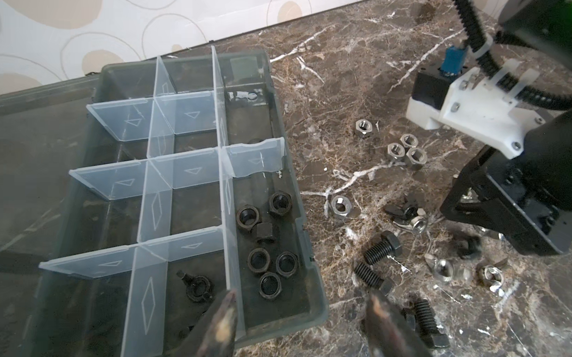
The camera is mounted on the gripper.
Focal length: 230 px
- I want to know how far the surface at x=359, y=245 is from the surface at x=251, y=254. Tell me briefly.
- About 10.9cm.
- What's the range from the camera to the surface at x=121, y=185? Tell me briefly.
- It's about 24.0cm away.
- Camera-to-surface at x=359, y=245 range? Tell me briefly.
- It's roughly 23.7cm from the lens.
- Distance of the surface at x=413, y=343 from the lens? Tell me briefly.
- About 6.5cm.
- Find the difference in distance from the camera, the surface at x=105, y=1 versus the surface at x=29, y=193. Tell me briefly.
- The surface at x=105, y=1 is farther by 6.8cm.
